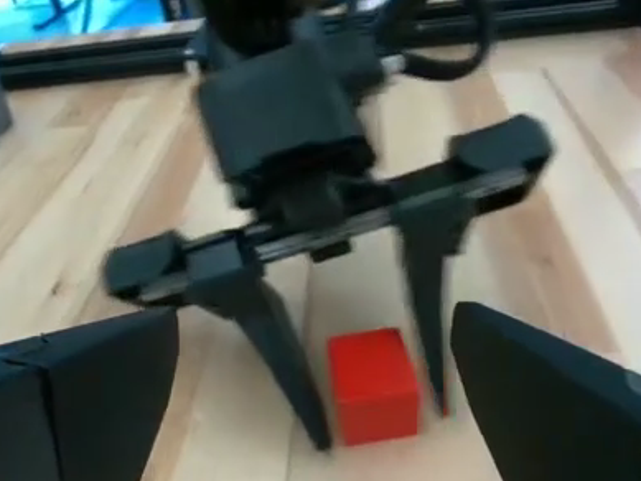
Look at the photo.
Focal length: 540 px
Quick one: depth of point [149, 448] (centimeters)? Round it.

It's roughly 9 centimeters from the lens.

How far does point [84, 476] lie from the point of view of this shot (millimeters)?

It's 63 millimeters away.

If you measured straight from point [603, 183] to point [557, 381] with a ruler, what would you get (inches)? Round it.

~11 inches

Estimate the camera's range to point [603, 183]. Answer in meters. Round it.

Roughly 0.33 meters.

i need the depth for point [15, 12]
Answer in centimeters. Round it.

It's roughly 404 centimeters from the lens.

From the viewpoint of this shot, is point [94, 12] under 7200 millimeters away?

Yes

